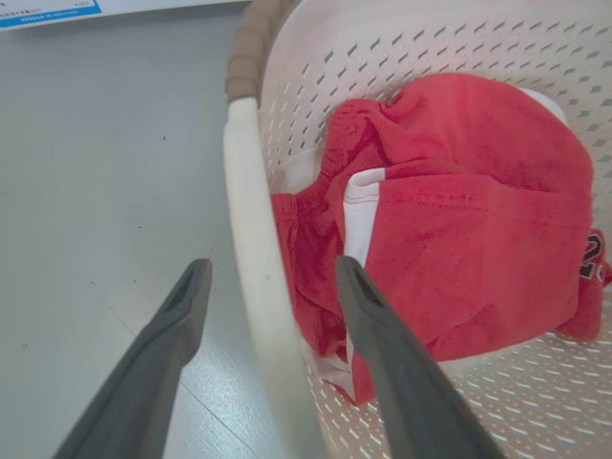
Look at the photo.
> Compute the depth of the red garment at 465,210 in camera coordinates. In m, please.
0.168
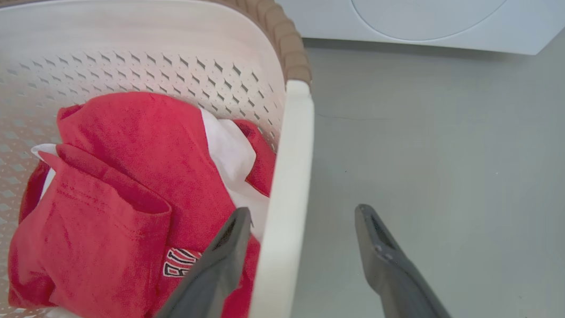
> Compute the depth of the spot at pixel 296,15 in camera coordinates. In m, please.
0.210
